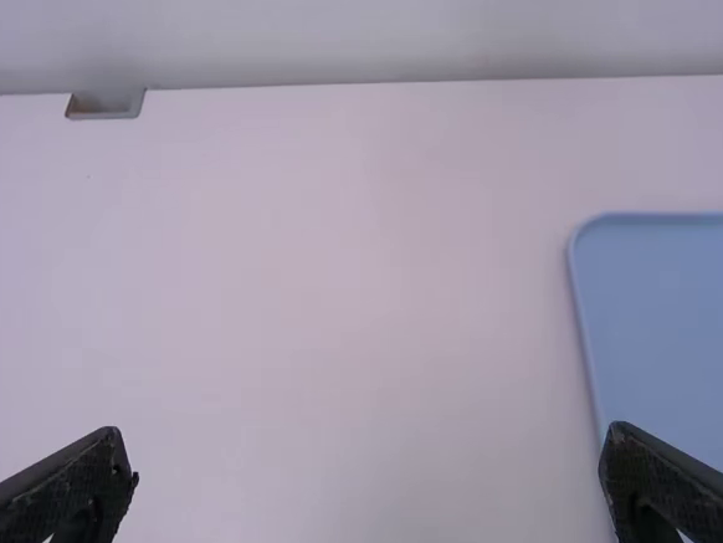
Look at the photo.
Question: Work out how far point 517,109 is from the camera's viewpoint.
[1] 19.1 centimeters
[2] 38.7 centimeters
Answer: 2

Question: Could you estimate how far point 640,122 is from the camera?
[1] 56.5 centimeters
[2] 84.7 centimeters
[3] 37.7 centimeters
Answer: 3

Question: Which one is closer to the lens, point 185,307 or point 662,413, in this image?
[1] point 185,307
[2] point 662,413
Answer: 2

Question: How far does the camera sit from point 552,67?
[1] 21.0 centimeters
[2] 41.7 centimeters
[3] 82.8 centimeters
Answer: 2

